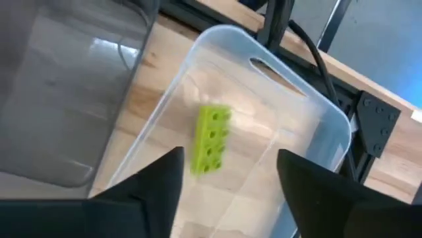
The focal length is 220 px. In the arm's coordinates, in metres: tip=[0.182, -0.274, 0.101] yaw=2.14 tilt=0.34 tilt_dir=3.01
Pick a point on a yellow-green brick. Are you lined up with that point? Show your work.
Yellow-green brick: pixel (211, 140)
Where the gripper would land: (201, 130)
Gap right in the image ~ 0.009 m
Gap up in the image ~ -0.010 m
Image right, in the arm's axes = (cos(yaw), sin(yaw)) = (cos(2.14), sin(2.14)) = (-0.539, 0.842)
Image up, in the arm's axes = (-sin(yaw), cos(yaw)) = (-0.842, -0.539)
Move = gap right * image right + gap up * image up = 0.009 * (-0.539, 0.842) + (-0.010) * (-0.842, -0.539) = (0.004, 0.013) m
New position = tip + move = (0.182, -0.274) + (0.004, 0.013) = (0.186, -0.261) m
Length of the move = sqrt(0.004**2 + 0.013**2) = 0.014 m
Lined up (within 0.02 m)? 0.014 < 0.02, so yes
